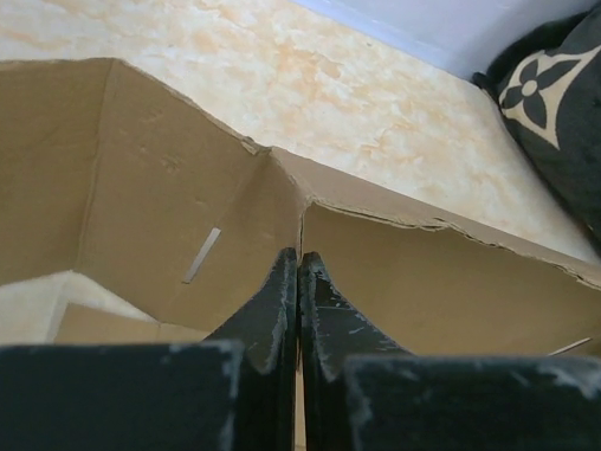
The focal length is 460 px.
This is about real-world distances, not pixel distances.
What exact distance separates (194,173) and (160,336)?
0.429 ft

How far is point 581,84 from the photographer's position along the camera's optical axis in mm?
469

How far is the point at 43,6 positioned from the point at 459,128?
0.446 m

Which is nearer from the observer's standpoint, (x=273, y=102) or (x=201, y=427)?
(x=201, y=427)

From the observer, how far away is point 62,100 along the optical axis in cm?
19.6

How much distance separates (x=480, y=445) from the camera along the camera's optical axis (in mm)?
30

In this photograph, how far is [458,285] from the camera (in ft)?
0.828

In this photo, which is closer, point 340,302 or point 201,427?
point 201,427

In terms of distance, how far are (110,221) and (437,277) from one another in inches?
7.20

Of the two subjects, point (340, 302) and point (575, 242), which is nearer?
point (340, 302)

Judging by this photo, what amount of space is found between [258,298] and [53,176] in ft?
0.556

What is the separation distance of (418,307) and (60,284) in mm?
222

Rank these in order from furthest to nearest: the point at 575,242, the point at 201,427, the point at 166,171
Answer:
the point at 575,242 > the point at 166,171 > the point at 201,427

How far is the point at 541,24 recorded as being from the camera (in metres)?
0.554

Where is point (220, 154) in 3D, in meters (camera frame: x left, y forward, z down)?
(0.037, 0.213, -0.033)

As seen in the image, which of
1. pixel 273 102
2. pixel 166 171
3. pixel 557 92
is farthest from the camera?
pixel 557 92

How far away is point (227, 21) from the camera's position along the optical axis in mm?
456

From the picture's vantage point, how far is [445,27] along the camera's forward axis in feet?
1.867

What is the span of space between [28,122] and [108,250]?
0.103m

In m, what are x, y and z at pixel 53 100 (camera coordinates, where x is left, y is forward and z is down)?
(0.105, 0.194, -0.053)

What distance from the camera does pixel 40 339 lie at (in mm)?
280

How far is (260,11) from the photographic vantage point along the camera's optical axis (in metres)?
0.484

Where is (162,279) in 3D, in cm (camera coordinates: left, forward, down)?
(8.5, 28.5, 3.3)
